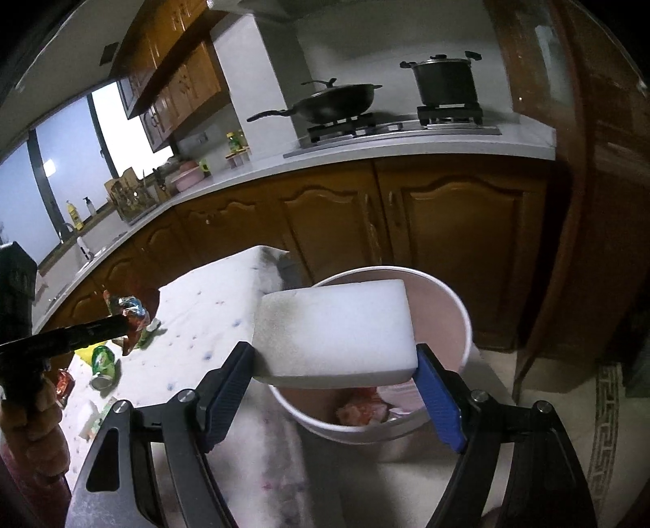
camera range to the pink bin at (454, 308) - 22.5 centimetres
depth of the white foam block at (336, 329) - 11.3 centimetres
